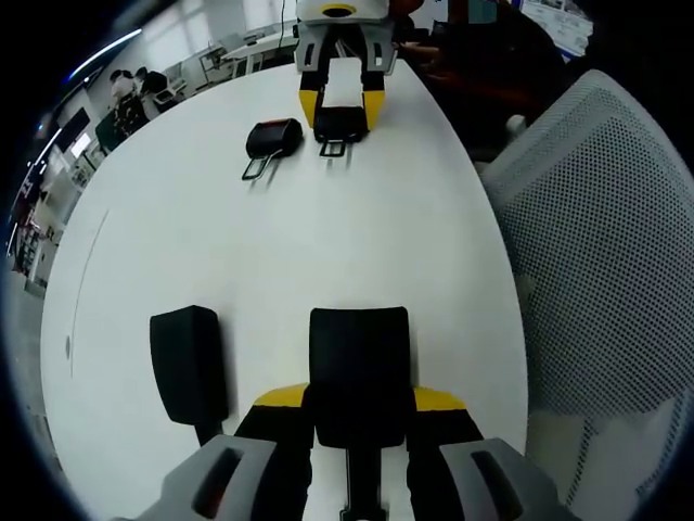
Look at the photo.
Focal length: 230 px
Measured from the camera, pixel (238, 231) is 170 mm away.
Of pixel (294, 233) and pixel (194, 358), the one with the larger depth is pixel (294, 233).
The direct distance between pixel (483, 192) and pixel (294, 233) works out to 173 mm.
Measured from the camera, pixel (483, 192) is 182 mm away.
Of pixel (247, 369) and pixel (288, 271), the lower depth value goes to pixel (247, 369).
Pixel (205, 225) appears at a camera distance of 175 mm.
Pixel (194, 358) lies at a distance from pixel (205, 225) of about 125 mm.
